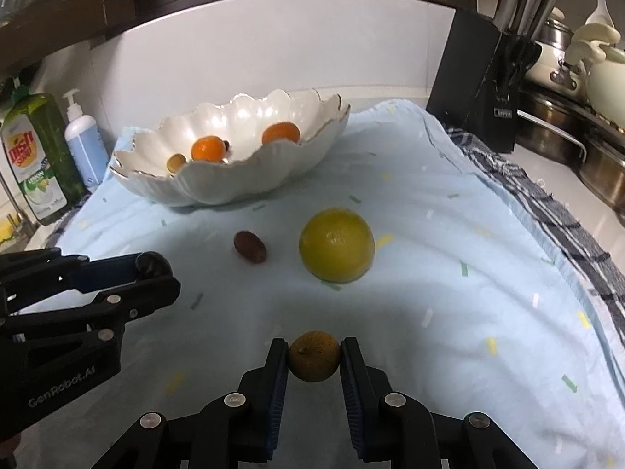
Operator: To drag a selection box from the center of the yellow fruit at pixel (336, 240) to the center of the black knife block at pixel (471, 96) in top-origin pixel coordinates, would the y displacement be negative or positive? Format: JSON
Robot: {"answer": "negative"}
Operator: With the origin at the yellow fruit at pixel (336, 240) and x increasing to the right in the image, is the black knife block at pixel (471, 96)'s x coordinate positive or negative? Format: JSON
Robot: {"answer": "positive"}
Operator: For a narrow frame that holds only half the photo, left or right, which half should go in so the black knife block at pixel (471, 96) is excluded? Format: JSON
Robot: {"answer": "left"}
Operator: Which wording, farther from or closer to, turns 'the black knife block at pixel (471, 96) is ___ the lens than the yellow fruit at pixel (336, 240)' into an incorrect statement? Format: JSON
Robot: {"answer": "closer to"}
